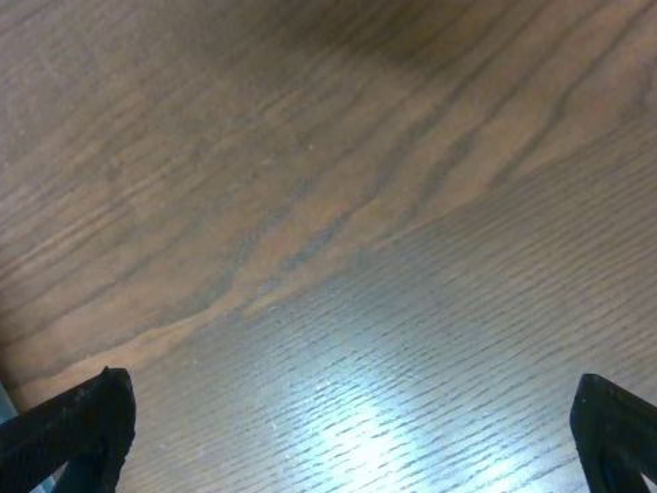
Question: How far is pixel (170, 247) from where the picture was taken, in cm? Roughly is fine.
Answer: 24 cm

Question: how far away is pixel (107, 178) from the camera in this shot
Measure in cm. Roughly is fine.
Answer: 24 cm

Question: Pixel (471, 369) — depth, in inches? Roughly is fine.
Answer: 9 in

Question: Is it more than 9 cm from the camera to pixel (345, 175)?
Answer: yes

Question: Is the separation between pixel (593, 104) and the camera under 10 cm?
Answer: no

